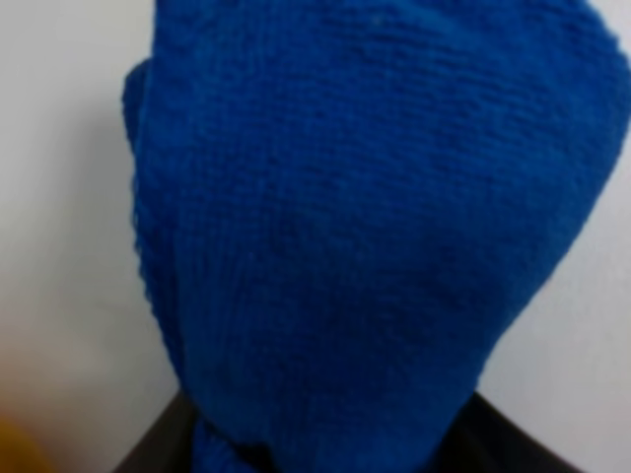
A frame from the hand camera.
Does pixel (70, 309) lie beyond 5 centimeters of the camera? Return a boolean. true
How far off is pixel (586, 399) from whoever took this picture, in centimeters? 13 centimeters
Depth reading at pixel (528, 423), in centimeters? 13 centimeters
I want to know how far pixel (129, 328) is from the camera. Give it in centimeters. 14 centimeters
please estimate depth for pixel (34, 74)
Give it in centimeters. 14 centimeters
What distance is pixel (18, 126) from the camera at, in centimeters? 14 centimeters
